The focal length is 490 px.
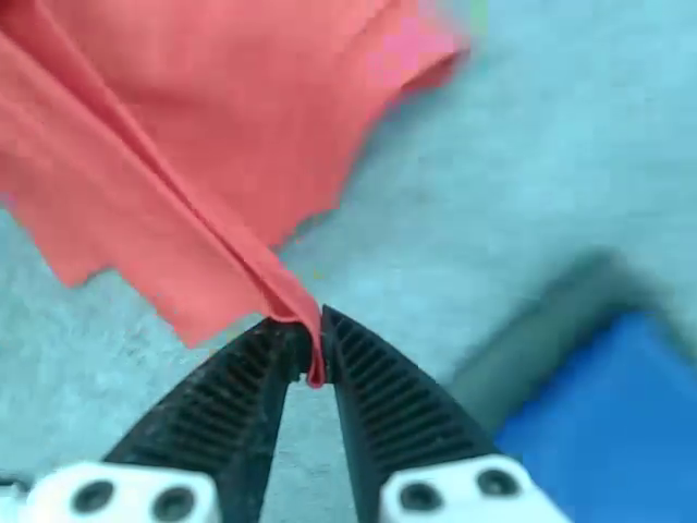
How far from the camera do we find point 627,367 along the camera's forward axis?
20.6cm

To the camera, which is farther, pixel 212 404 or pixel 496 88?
pixel 496 88

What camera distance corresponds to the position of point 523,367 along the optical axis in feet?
0.738

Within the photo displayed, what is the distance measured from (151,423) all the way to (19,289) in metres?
0.166

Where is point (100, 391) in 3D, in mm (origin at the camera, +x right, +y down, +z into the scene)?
(-114, 64, 235)

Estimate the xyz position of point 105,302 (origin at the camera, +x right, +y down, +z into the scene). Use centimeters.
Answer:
(-10.4, 2.1, 21.8)

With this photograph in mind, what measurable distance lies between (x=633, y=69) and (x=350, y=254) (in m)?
0.132

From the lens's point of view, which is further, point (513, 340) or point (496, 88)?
point (513, 340)

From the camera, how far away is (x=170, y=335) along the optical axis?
226 millimetres

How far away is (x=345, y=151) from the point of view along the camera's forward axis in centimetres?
18.4

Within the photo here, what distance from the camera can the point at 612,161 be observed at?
0.673ft

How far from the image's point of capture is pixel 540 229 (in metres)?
0.215

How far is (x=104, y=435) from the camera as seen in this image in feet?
0.802

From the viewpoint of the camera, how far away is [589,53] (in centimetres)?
18.8

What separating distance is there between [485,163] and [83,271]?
17.2 cm

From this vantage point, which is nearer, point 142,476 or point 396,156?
point 142,476

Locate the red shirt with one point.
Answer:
(164,143)

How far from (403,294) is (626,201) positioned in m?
0.103
